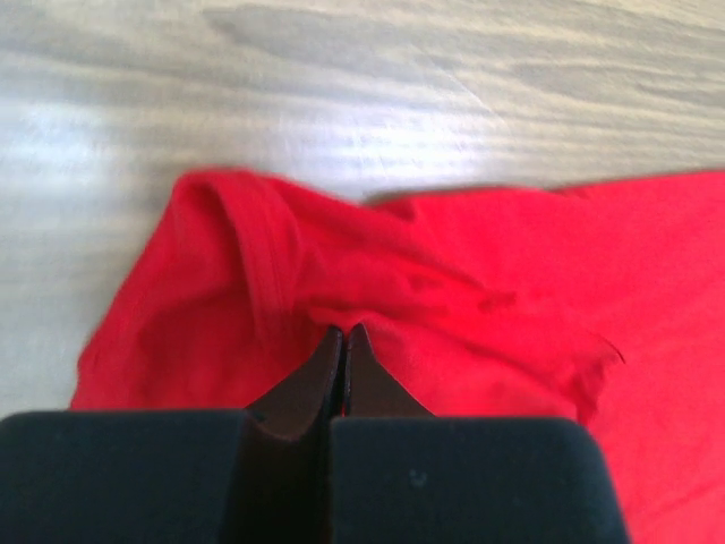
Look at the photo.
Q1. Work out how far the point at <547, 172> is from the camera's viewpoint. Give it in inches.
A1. The point at <547, 172> lies at roughly 8in from the camera.

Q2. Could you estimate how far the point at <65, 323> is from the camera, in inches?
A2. By my estimate, the point at <65, 323> is 5in from the camera.

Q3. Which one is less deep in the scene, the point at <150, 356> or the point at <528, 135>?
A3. The point at <150, 356> and the point at <528, 135> differ in depth, and the closer of them is the point at <150, 356>.

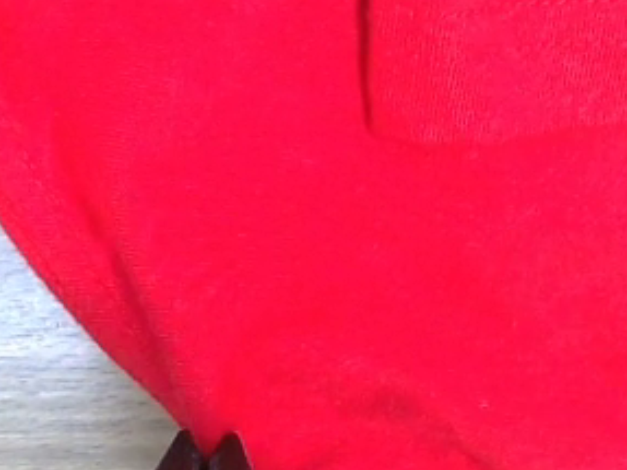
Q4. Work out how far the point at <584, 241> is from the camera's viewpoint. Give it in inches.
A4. The point at <584, 241> lies at roughly 6in from the camera.

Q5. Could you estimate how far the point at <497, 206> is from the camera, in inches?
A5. By my estimate, the point at <497, 206> is 6in from the camera.

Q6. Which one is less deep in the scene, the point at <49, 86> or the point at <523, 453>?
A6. The point at <49, 86> and the point at <523, 453> differ in depth, and the closer of them is the point at <49, 86>.

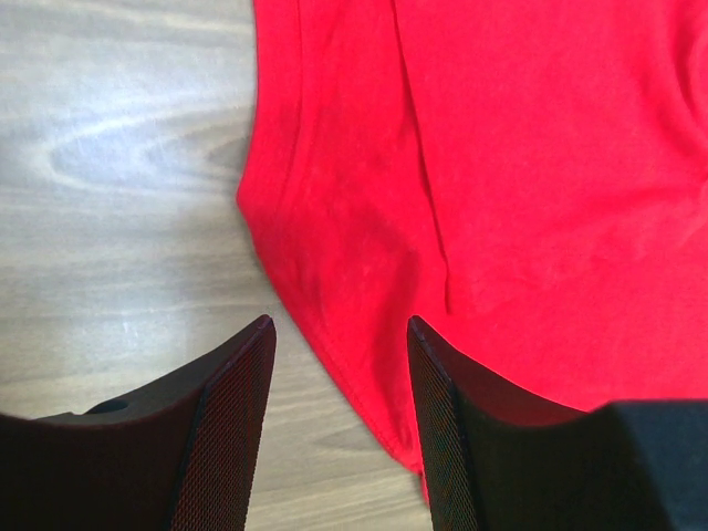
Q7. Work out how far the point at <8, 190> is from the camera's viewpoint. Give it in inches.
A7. The point at <8, 190> lies at roughly 6in from the camera.

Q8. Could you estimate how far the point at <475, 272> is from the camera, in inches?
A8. By my estimate, the point at <475, 272> is 8in from the camera.

